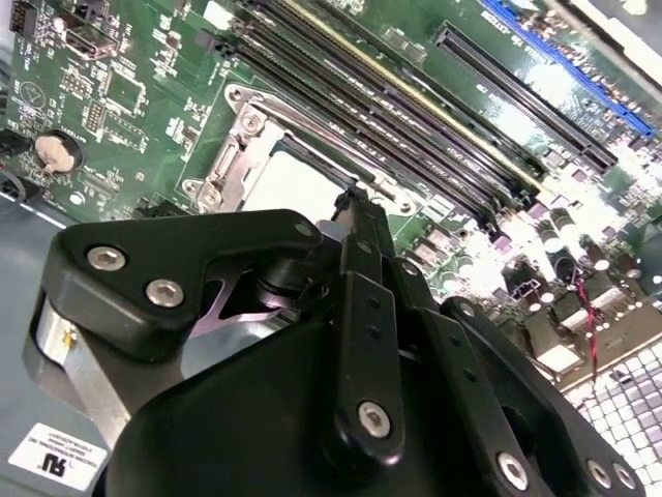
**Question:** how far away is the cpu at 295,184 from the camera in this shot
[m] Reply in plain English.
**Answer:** 0.195 m.

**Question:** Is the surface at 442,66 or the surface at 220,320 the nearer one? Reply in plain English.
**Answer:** The surface at 220,320 is in front.

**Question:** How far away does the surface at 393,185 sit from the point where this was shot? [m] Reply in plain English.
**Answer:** About 0.194 m.

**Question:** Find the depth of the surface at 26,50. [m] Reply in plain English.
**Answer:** Roughly 0.186 m from the viewpoint.

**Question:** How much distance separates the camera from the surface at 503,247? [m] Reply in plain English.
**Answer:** It's 0.187 m away.

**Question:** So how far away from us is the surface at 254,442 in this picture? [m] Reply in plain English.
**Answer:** It's roughly 0.061 m from the lens.

